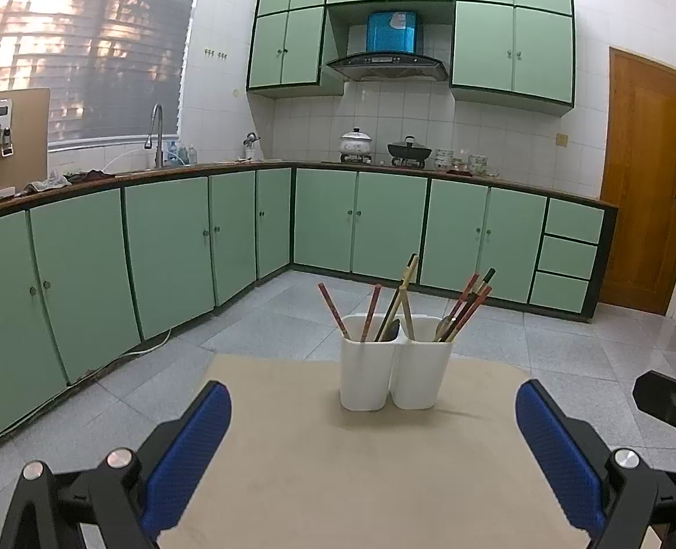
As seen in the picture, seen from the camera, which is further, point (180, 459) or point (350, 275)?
point (350, 275)

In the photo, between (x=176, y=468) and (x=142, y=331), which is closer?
(x=176, y=468)

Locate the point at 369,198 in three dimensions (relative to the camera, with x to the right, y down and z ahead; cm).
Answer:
(19.9, -49.1, 228.0)

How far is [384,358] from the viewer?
0.44 metres

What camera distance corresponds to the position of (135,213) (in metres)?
1.30

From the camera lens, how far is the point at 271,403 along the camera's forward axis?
490 millimetres

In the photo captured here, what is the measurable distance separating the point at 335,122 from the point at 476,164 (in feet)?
4.23

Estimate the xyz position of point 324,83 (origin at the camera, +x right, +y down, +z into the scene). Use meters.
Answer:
(-0.126, -1.405, 2.372)

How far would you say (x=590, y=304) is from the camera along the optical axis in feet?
6.09

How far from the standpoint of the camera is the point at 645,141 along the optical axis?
5.886 ft

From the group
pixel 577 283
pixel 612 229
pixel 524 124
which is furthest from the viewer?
pixel 524 124

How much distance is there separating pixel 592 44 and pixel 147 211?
3.08 meters

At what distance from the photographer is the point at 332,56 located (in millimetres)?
2357

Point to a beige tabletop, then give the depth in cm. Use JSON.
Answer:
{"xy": [360, 517], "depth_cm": 30.9}

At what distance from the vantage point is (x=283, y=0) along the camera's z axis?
7.099ft

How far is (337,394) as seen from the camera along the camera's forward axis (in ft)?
1.70

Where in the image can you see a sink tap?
(157,134)

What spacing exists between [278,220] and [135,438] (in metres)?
1.70

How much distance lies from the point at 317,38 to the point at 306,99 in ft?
2.23
